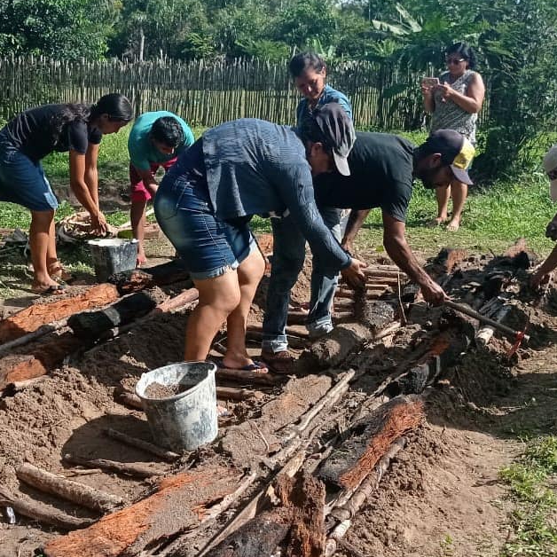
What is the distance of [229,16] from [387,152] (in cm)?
2753

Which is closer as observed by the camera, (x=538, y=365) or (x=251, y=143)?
(x=251, y=143)

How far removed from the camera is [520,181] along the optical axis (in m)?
11.2

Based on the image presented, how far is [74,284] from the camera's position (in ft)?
22.0

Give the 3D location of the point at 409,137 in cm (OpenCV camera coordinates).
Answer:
(275, -296, 1561)

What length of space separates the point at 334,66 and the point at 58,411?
52.4 ft

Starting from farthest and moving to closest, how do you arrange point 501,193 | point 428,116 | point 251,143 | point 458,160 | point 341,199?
1. point 428,116
2. point 501,193
3. point 458,160
4. point 341,199
5. point 251,143

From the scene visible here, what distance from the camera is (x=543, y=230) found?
8821 millimetres

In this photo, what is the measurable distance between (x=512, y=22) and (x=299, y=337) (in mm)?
7672

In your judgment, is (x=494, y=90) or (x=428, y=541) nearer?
(x=428, y=541)

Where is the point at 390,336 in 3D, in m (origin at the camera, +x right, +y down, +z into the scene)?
(0.76, 0.39, 5.09)

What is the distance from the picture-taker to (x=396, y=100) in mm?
16670

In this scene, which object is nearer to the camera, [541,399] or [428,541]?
[428,541]

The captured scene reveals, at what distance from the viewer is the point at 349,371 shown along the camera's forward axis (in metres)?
4.43

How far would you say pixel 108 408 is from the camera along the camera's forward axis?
4.43 m

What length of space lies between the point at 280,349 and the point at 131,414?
1114mm

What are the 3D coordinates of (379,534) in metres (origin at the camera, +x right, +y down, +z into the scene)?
(0.42, 1.06, 3.12)

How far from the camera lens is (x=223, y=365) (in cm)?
464

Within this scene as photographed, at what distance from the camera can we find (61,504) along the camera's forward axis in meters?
3.51

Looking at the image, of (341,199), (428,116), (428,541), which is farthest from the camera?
(428,116)

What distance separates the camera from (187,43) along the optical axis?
29180mm

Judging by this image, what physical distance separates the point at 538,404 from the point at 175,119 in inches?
135

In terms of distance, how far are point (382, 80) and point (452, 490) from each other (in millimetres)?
14312
